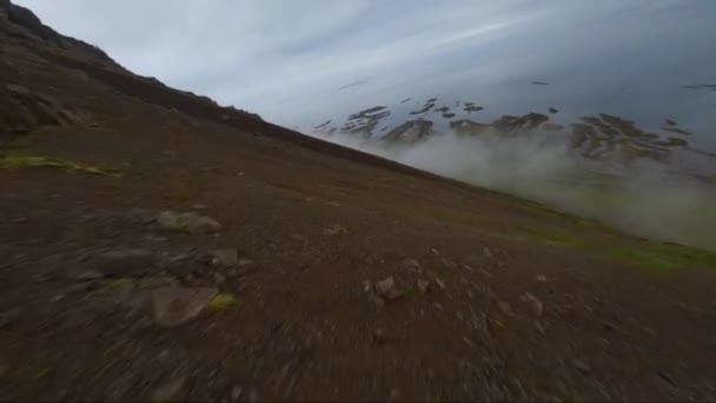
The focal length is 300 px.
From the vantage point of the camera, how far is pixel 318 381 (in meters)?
3.47

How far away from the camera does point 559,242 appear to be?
23609mm

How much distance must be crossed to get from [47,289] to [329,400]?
4.28 m

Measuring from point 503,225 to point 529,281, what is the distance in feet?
62.3

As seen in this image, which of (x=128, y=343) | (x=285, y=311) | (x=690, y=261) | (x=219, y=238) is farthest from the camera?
(x=690, y=261)

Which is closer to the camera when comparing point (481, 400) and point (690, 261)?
point (481, 400)

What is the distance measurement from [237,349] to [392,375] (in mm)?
1928

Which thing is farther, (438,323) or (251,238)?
(251,238)

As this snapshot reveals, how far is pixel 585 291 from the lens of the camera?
8031 mm

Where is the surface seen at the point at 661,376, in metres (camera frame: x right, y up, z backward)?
(4.88, -2.81, -4.89)

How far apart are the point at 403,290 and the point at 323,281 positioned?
1634 millimetres

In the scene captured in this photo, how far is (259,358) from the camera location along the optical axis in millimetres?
3604

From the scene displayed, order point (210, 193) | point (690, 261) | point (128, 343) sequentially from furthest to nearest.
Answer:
point (690, 261) > point (210, 193) > point (128, 343)

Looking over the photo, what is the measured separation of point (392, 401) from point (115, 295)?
13.1ft

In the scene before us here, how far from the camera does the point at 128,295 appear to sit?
4289 mm

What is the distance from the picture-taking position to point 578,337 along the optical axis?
558 centimetres

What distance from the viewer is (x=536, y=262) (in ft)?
35.0

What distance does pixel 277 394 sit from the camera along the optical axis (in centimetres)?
319

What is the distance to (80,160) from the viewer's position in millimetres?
12516

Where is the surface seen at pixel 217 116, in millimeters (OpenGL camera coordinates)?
(-22666, 13751, -48938)

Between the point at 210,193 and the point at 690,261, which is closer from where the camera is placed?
the point at 210,193

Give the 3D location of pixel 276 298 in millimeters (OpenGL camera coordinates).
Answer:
(-1361, -1615, -5051)

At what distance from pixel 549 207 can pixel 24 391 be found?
8372cm
